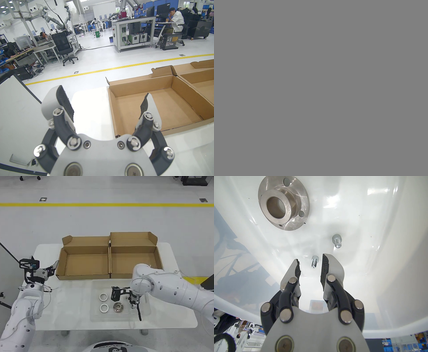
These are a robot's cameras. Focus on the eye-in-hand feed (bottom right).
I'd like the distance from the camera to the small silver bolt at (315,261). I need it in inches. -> 5.3 inches or so.
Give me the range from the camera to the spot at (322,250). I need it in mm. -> It's roughly 128 millimetres from the lens.
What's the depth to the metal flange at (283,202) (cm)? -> About 6.9 centimetres.
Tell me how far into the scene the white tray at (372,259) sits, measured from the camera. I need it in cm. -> The white tray at (372,259) sits about 12.9 centimetres away.
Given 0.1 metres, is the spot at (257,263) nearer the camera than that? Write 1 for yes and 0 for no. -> 0
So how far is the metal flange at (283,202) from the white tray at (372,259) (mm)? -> Roughly 145 millimetres in a straight line.
